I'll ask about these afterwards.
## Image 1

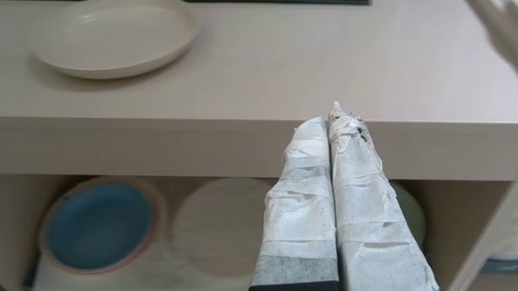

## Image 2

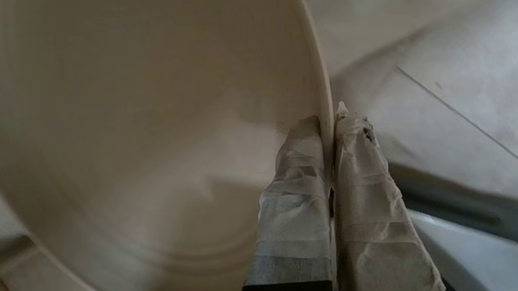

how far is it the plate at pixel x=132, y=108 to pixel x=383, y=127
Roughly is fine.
about 21in
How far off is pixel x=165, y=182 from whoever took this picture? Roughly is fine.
about 8in
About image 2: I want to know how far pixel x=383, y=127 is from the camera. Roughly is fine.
about 26in
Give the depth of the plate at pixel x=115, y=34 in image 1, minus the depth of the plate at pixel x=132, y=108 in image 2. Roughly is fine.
13in
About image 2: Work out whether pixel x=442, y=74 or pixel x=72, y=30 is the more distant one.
pixel x=442, y=74
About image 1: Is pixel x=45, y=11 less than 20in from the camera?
no
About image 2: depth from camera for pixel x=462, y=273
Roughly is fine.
about 16in
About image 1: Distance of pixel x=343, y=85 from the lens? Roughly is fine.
about 17in
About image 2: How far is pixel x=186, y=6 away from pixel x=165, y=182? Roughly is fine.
about 4in
